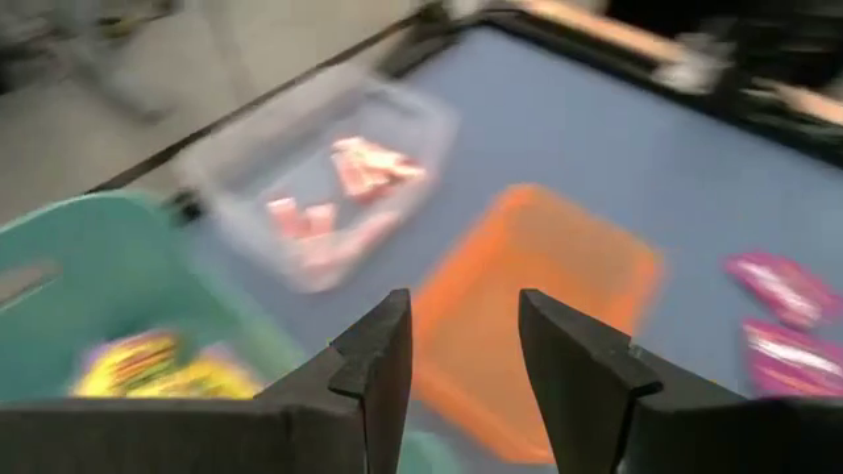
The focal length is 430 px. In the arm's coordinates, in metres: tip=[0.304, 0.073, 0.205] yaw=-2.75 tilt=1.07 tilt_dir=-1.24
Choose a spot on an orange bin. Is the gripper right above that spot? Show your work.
Orange bin: at (543, 250)
Going straight down, the gripper lands at: (416, 451)
Offset right in the picture ≈ 0.116 m
Offset up in the picture ≈ 0.185 m
Picture right, in the arm's axes = (cos(yaw), sin(yaw)) = (cos(-2.75), sin(-2.75)) = (-0.924, -0.382)
Picture up, in the arm's axes = (-sin(yaw), cos(yaw)) = (0.382, -0.924)
Move = offset right × picture right + offset up × picture up = 0.116 × (-0.924, -0.382) + 0.185 × (0.382, -0.924) = (-0.037, -0.215) m
Goal = tip + move = (0.304, 0.073) + (-0.037, -0.215) = (0.267, -0.142) m
Length of the move = √((-0.037)² + (-0.215)²) = 0.218 m
Lined up (within 0.02 m)? 0.218 ≥ 0.02, so no
